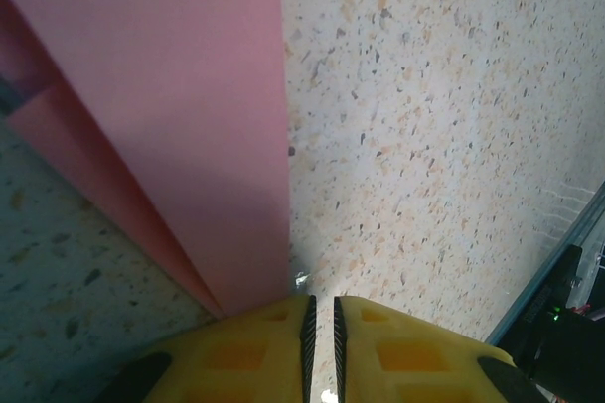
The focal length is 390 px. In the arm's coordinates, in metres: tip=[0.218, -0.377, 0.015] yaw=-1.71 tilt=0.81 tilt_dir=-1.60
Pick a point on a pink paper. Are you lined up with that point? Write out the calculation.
Pink paper: at (160, 28)
Spot straight below the gripper: (309, 304)
Gap right in the image ≈ -0.028 m
Gap up in the image ≈ 0.066 m
Image right, in the arm's axes = (cos(yaw), sin(yaw)) = (cos(-1.71), sin(-1.71)) = (-0.139, -0.990)
Image up, in the arm's axes = (-sin(yaw), cos(yaw)) = (0.990, -0.139)
Move = gap right * image right + gap up * image up = -0.028 * (-0.139, -0.990) + 0.066 * (0.990, -0.139) = (0.069, 0.019) m
Target = tip + move = (0.218, -0.377) + (0.069, 0.019) = (0.287, -0.358) m
Length of the move = sqrt(0.069^2 + 0.019^2) = 0.072 m
Lined up (within 0.02 m)? 0.072 >= 0.02, so no
